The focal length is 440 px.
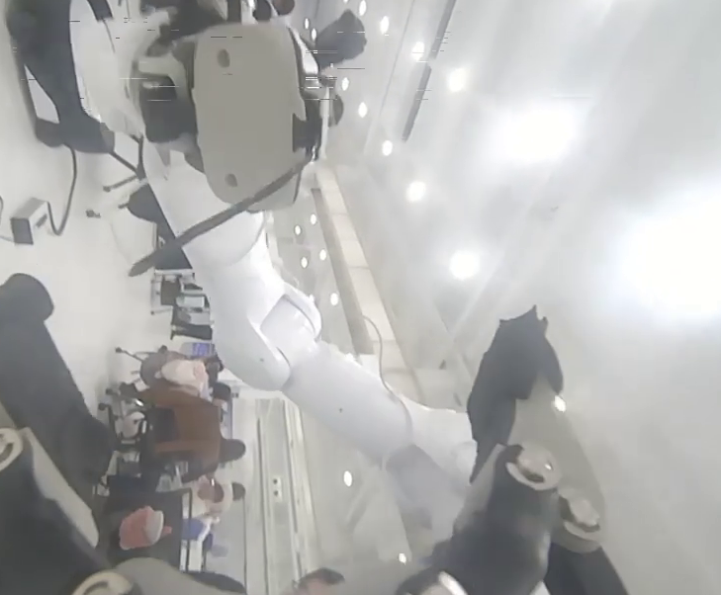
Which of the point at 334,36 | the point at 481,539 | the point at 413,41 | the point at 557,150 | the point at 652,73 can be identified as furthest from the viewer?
the point at 413,41

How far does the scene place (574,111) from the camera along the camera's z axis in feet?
14.90

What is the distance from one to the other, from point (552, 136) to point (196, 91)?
5.13 metres

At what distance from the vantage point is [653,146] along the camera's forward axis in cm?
404.0

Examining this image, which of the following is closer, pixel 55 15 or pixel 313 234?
pixel 55 15

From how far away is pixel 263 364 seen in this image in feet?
1.65

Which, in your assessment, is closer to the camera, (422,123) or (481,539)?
(481,539)

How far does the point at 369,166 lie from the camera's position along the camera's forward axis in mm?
6871

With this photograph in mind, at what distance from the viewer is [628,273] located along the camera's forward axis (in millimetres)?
4177

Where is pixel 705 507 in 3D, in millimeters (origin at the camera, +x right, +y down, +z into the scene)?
(2452, 1556, 3730)

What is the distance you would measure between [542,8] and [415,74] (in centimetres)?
165.6

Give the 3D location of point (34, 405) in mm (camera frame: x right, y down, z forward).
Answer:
(-69, 23, 81)

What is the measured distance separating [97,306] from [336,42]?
2.27 metres

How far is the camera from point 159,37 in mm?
225

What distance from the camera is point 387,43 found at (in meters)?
6.33

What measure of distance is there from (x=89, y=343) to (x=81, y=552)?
321.4 cm

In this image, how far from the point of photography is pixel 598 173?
4.38m

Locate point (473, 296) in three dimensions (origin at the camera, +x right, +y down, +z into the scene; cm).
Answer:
(124.0, -0.4, 553.0)

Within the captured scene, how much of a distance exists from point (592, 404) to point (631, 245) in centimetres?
142.7

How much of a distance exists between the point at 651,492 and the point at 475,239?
2.87m

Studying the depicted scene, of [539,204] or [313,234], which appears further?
[313,234]

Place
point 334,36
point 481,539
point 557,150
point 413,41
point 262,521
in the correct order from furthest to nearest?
point 413,41 → point 262,521 → point 557,150 → point 334,36 → point 481,539

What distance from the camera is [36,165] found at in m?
1.84
